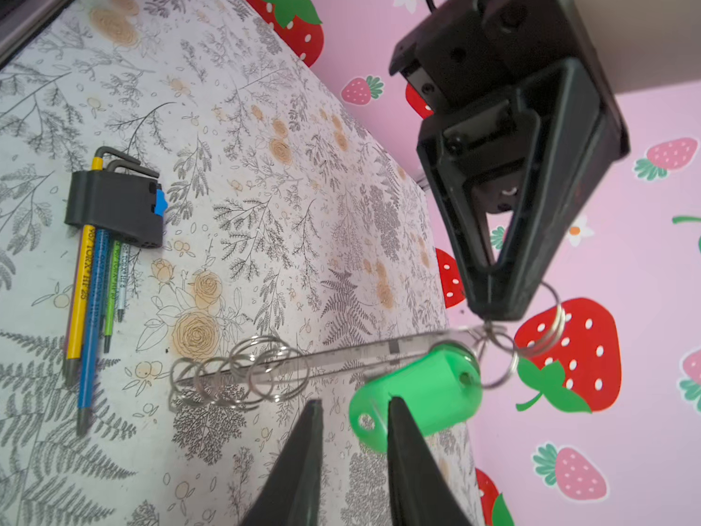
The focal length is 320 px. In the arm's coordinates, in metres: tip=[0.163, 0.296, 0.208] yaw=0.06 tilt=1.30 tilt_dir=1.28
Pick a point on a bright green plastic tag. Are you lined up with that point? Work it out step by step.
Bright green plastic tag: pixel (437, 384)
Going straight down, the gripper lands at: (99, 465)
Offset right in the picture ≈ 0.023 m
Offset up in the picture ≈ 0.011 m
Picture right, in the arm's axes = (cos(yaw), sin(yaw)) = (cos(0.06), sin(0.06)) = (0.998, 0.060)
Picture up, in the arm's axes = (-sin(yaw), cos(yaw)) = (-0.060, 0.998)
Move = offset right × picture right + offset up × picture up = 0.023 × (0.998, 0.060) + 0.011 × (-0.060, 0.998) = (0.022, 0.012) m
Goal = tip + move = (0.163, 0.296) + (0.022, 0.012) = (0.185, 0.308) m
Length of the move = √(0.022² + 0.012²) = 0.025 m
Lined up (within 0.02 m)? 0.025 ≥ 0.02, so no
